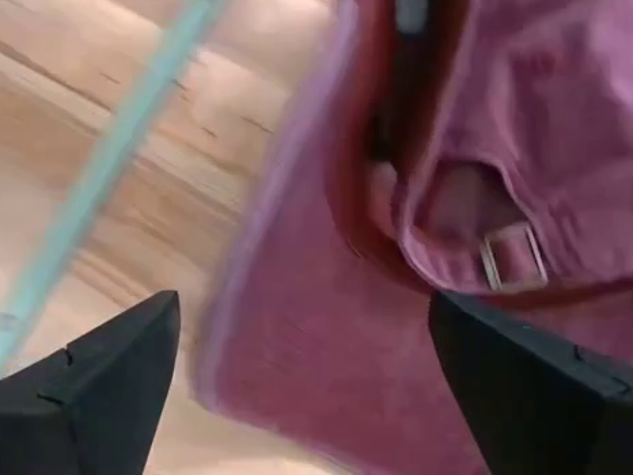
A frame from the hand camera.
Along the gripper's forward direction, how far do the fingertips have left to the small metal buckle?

Something like 5.6 cm.

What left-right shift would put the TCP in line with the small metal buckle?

Probably 8.0 cm right.

